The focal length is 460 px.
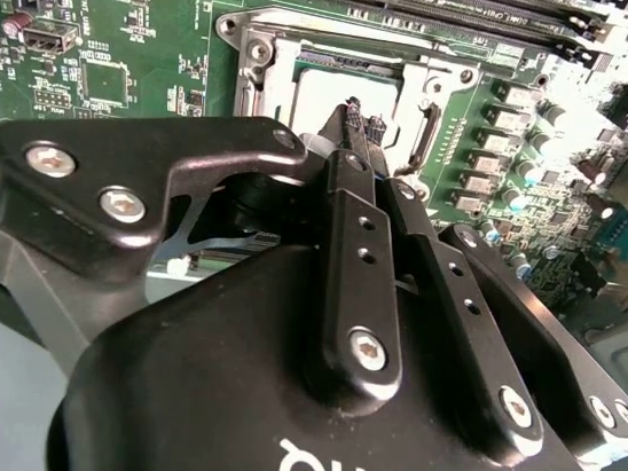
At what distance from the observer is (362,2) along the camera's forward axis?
0.526 ft

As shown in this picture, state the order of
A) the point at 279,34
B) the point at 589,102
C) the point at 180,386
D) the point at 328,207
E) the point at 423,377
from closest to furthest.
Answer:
the point at 180,386 → the point at 423,377 → the point at 328,207 → the point at 279,34 → the point at 589,102

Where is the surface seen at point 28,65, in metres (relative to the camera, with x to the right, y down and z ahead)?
(-0.108, -0.064, 0.170)

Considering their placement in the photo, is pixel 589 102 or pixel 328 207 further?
pixel 589 102

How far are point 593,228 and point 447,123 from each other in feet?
0.341

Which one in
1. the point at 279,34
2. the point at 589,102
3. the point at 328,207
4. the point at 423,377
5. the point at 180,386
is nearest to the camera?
the point at 180,386

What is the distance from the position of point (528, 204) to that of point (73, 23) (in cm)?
20.8

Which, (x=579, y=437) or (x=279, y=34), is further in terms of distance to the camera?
(x=279, y=34)

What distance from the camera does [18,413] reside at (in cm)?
15.8

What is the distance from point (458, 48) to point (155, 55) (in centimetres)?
11.5

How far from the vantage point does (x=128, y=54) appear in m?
0.170

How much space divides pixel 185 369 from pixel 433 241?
7.0 cm

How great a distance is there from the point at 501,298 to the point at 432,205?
10.8 cm

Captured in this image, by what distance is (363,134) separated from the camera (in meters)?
0.156

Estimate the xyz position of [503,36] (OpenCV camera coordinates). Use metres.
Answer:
(0.071, -0.075, 0.169)

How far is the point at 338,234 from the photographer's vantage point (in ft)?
0.305

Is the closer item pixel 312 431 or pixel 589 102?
pixel 312 431

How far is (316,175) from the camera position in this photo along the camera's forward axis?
124mm

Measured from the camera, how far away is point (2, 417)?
6.11 inches

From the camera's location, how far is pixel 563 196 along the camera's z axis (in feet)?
0.714

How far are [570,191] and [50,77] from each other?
231 mm

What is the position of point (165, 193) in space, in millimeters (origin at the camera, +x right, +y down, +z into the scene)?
(-28, -8, 85)

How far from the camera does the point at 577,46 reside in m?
0.167
